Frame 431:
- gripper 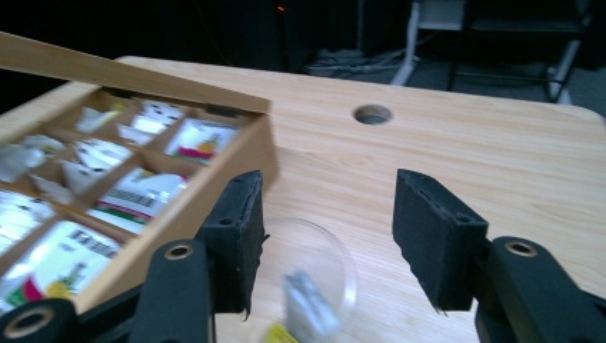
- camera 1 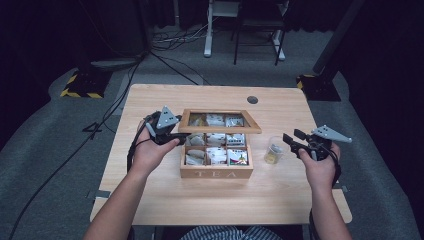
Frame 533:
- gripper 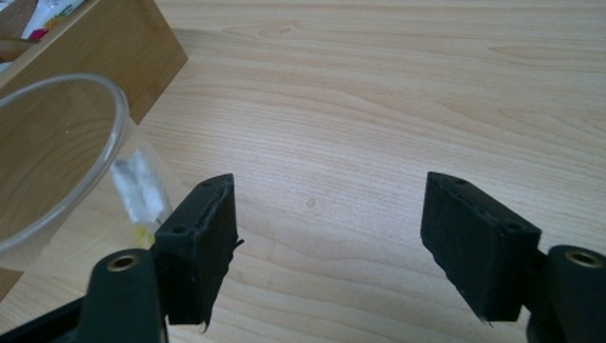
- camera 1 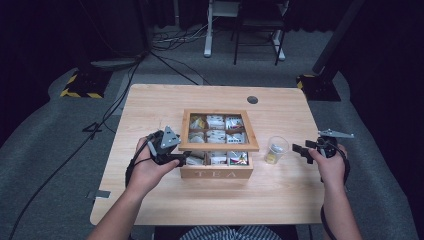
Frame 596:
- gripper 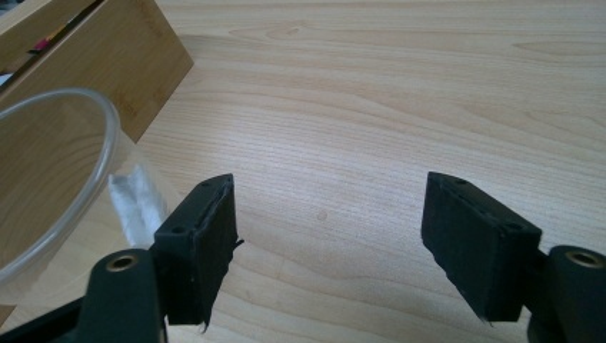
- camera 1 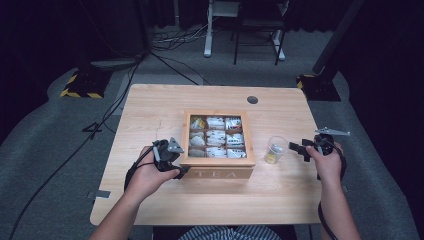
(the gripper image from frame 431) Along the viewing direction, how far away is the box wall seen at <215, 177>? 22.7 cm.
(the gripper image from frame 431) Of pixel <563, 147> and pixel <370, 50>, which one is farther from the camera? It's pixel <370, 50>.
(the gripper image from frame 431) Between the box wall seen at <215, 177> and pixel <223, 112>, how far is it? Best guess: 8.9 cm.
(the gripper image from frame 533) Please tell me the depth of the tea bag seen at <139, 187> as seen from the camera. 12.5 cm, roughly.
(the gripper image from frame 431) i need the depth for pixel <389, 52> Its depth is about 207.9 cm.
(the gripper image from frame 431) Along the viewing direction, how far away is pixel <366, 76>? Around 189.9 cm.
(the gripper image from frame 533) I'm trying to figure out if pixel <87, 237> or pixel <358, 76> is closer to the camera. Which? Going with pixel <87, 237>.
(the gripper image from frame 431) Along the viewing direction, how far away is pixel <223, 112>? Depth: 29.2 cm.
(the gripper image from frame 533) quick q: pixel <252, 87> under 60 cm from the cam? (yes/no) Yes.
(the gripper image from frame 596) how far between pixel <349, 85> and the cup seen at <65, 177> ~16.4 cm
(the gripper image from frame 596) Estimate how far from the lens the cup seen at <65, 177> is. It's 12.7 cm away.
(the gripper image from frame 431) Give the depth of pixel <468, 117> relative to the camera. Pixel <468, 117> sits about 37.8 cm away.
